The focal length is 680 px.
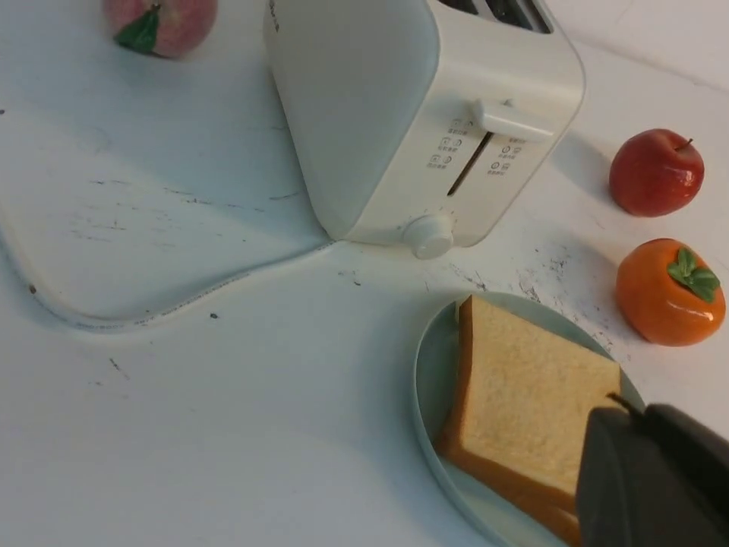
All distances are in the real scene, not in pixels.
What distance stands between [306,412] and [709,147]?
2.285 feet

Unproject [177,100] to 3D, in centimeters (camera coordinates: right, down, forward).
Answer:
(-12.9, -11.9, 47.5)

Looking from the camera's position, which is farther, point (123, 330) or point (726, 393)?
point (726, 393)

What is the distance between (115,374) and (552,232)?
382 millimetres

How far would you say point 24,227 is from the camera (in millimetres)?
364

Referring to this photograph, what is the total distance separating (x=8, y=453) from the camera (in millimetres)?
295

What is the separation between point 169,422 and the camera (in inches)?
13.15

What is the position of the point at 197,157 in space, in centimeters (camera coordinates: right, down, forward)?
(-10.9, -7.6, 45.0)

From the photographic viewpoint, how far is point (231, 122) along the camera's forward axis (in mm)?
485

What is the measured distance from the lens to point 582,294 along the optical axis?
0.549m

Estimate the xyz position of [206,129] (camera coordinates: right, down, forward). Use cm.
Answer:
(-10.8, -9.8, 47.0)

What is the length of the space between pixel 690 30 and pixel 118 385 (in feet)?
2.849

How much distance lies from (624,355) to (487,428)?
0.652 feet

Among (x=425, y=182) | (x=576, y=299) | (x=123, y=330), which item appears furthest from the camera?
(x=576, y=299)

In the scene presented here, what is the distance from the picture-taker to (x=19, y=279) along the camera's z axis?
34.5 cm

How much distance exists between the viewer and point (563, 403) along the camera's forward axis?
414 millimetres

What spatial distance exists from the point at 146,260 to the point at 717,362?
0.465 meters

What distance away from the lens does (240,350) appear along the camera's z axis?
37.6cm

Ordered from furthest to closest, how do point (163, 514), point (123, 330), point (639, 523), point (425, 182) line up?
point (425, 182), point (123, 330), point (163, 514), point (639, 523)

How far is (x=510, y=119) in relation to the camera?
1.210 ft

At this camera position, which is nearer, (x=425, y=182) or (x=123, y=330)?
(x=123, y=330)

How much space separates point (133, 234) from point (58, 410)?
0.378ft

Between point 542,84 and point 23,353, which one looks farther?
point 542,84
